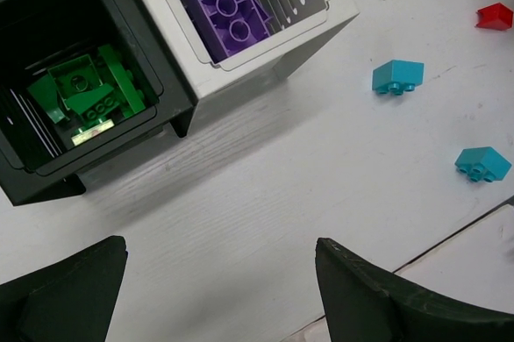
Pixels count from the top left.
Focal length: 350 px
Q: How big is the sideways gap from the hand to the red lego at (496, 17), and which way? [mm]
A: Right: 264 millimeters
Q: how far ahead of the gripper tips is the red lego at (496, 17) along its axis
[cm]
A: Approx. 27.6 centimeters
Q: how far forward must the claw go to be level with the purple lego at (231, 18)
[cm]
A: Approx. 13.7 centimeters
